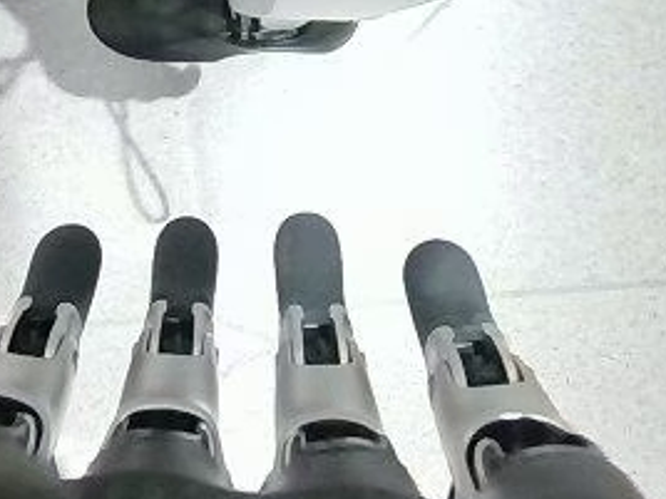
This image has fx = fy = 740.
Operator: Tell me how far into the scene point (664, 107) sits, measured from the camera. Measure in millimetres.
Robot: Roughly 541 mm.
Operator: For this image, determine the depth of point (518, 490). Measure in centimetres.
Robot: Roughly 8.2 cm.
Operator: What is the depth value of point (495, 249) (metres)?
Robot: Roughly 0.546 m.
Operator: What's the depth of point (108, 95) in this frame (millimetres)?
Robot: Roughly 498 mm.
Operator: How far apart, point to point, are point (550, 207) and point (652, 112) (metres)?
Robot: Roughly 0.086 m.
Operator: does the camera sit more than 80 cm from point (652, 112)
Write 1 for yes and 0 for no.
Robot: 0
